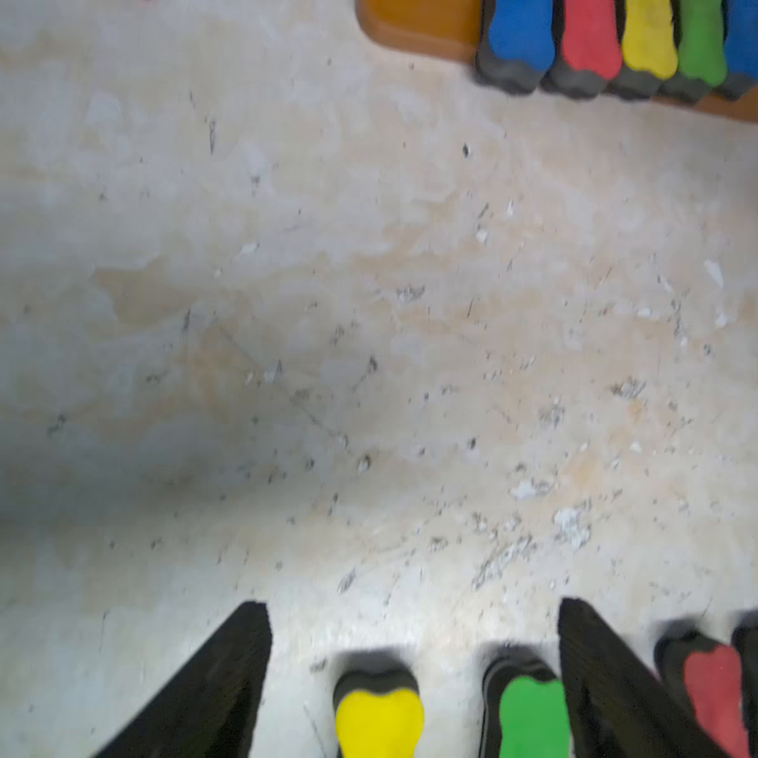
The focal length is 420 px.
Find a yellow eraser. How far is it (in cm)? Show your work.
Location: (380, 718)
Opposite edges: (335, 720), (424, 720)
Apparent size = 424 − 335 = 89 px
Physical size ≈ 3.7 cm
Depth = focal length × physical size / apparent size = 420 × 3.7 / 89 = 17.5 cm
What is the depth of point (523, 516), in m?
0.222
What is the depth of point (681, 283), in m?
0.267
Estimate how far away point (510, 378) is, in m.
0.228
